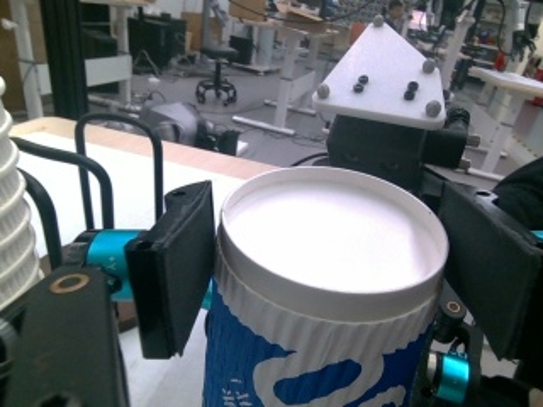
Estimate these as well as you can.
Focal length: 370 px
- relative depth the point at (236,51) wrt the point at (39,41): 1.25 m.
- closer: the point at (104,278) or the point at (34,65): The point at (104,278).
- depth at the point at (197,61): 4.12 m.
